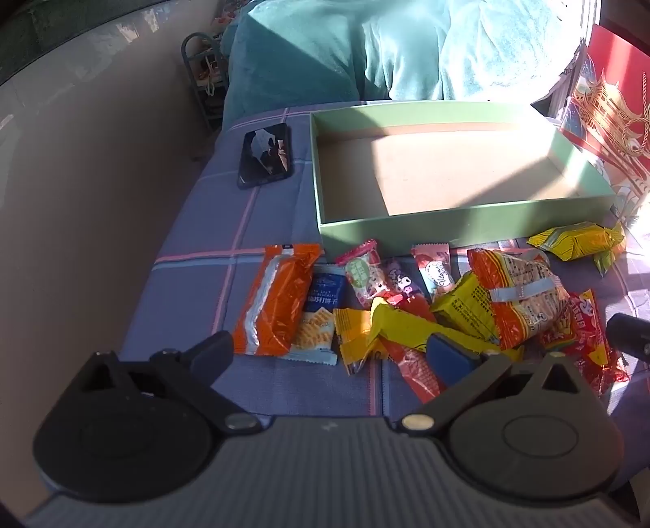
Query: Find which of the spot at (444, 269) and the spot at (498, 31) lies farther from the camera.
Result: spot at (498, 31)
Query: Camera distance of the spot at (157, 50) (millimetres)? Digits only.
Result: 894
Query: What depth does the camera see the spot at (199, 28) at (millimetres)? Digits only.
Result: 1117
Query: From this vantage point, how far off is the spot at (581, 223) (millimetres)? Digits only.
Result: 258
